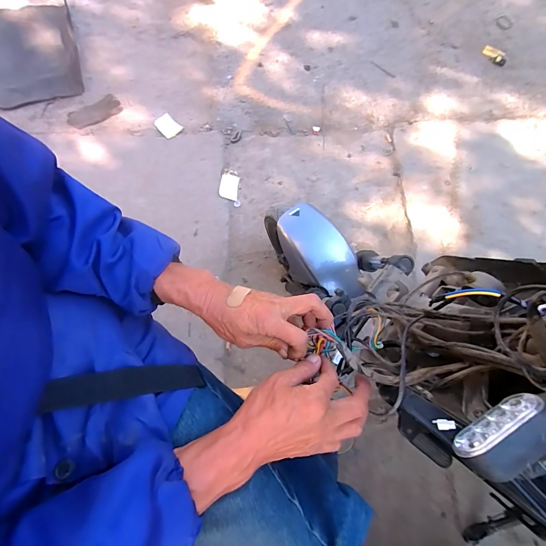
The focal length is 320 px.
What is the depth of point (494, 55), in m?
1.361
